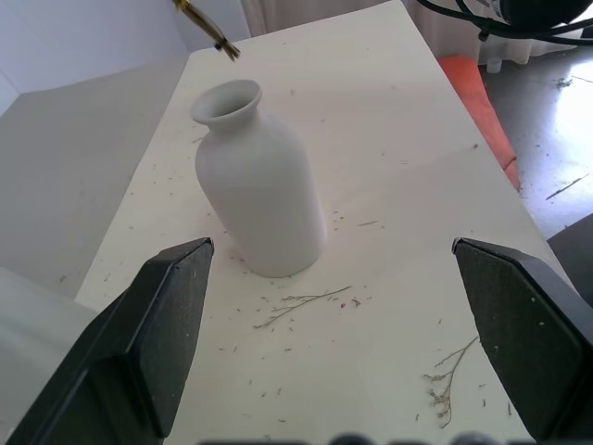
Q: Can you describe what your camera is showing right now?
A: A white vase stands on a pale tabletop scattered with bits of dried plant, with two dark gripper fingers in the foreground.
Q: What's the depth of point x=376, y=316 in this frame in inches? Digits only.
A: 9.8
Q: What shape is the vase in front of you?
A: It has a rounded, bottle-like body that narrows to a short neck with a flared rim.
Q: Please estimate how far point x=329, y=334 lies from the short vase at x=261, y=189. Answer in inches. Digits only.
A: 4.2
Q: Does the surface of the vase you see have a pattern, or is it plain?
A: Plain, with no pattern
